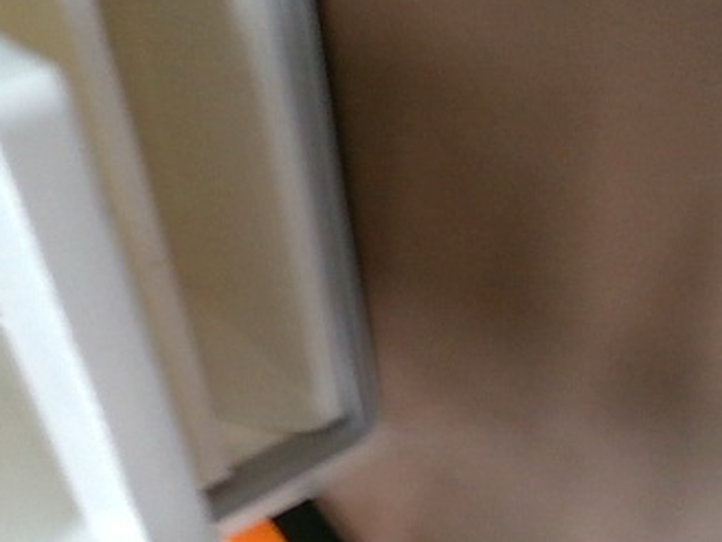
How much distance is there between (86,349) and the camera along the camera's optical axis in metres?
0.136

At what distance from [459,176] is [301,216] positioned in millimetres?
94

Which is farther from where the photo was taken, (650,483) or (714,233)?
(650,483)

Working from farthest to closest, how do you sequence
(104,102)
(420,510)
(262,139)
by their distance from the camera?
(420,510) → (262,139) → (104,102)

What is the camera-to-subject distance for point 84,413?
0.145m

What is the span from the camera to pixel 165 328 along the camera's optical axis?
1.183 ft

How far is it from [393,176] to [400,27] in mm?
61

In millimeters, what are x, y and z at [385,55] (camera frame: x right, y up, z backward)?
(8, 78, -318)

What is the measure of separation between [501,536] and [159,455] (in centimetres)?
25.3

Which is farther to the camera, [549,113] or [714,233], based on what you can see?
[549,113]

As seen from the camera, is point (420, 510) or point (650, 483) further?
point (420, 510)

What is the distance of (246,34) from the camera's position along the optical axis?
1.155ft

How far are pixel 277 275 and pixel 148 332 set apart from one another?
10.70 inches

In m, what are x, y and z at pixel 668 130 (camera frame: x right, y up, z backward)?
(0.078, 0.035, -0.225)

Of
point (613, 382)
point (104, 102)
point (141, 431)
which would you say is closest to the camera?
point (141, 431)

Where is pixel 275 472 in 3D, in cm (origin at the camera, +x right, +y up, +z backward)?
(-4.4, -10.4, -42.9)

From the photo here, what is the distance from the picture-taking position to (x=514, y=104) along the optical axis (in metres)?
0.270

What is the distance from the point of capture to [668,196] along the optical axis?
0.763 ft

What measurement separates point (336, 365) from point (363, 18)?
167 millimetres

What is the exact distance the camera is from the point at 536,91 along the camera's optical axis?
26.0cm

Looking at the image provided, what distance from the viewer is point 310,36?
13.34 inches

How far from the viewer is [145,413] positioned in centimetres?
14.8
